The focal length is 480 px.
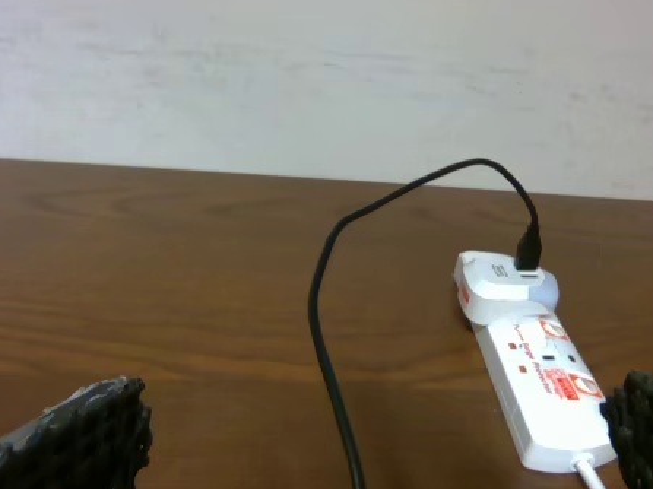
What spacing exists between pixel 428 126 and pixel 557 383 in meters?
0.375

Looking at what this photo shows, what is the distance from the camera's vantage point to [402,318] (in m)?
0.386

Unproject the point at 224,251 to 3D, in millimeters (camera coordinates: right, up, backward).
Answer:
(-99, -7, -476)

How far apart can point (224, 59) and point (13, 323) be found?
34.8 centimetres

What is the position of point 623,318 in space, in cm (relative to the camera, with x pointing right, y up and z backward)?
(25.7, -6.5, -38.8)

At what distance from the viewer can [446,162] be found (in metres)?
0.609

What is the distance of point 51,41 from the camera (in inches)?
21.82

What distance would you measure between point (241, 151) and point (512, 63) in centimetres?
34.6

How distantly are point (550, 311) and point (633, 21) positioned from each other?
15.29 inches

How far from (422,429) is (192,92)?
46.6 centimetres

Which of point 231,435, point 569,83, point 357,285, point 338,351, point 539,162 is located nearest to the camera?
point 231,435

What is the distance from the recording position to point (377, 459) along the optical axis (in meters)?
0.274

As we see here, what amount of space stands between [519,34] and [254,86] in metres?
0.314

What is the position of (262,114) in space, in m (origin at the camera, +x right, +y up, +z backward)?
(-0.077, 0.158, -0.587)

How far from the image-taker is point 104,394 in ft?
0.295

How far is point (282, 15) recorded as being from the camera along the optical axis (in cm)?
53.1

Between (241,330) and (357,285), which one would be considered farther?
(357,285)

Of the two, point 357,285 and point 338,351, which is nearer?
point 338,351

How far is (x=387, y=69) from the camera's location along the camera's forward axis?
1.818ft

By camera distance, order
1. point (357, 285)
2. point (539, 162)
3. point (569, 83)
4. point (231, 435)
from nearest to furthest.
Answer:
1. point (231, 435)
2. point (357, 285)
3. point (569, 83)
4. point (539, 162)

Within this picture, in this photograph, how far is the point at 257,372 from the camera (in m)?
0.333

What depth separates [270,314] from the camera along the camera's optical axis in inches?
15.37

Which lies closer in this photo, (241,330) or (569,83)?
(241,330)
